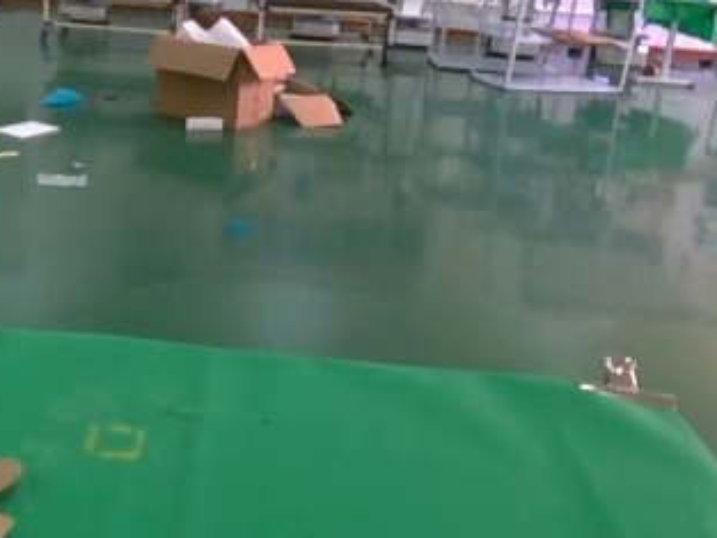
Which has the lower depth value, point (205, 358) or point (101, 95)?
point (205, 358)
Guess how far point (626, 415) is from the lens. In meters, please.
0.76 m
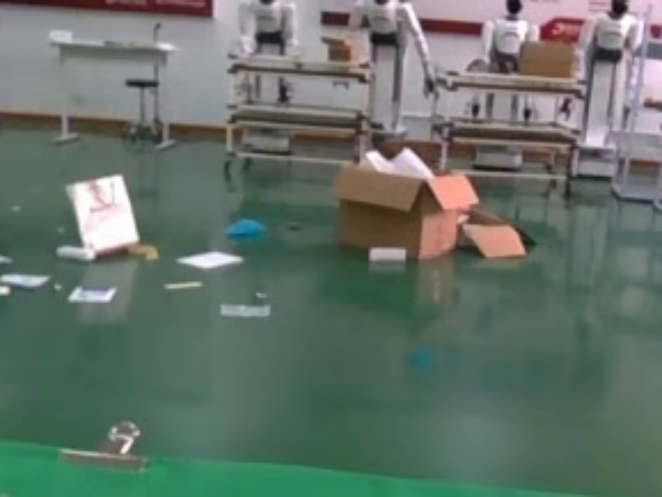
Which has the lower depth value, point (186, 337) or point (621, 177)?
point (186, 337)
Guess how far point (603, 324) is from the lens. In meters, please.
3.75 m
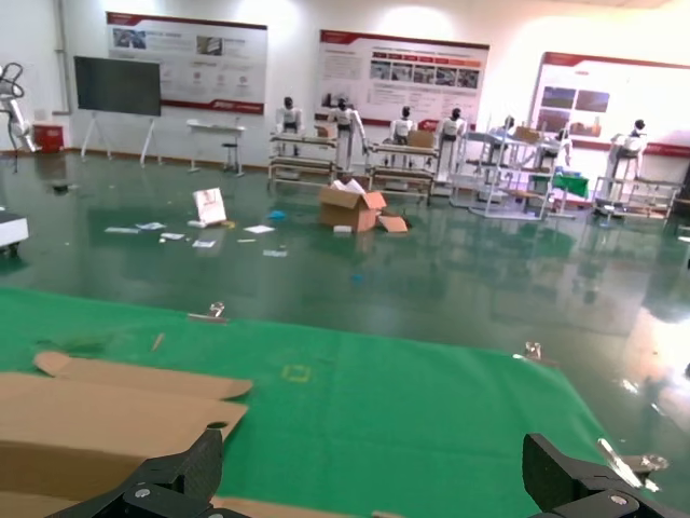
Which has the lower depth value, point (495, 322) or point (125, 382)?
point (125, 382)
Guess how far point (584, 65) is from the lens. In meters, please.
7.13 m
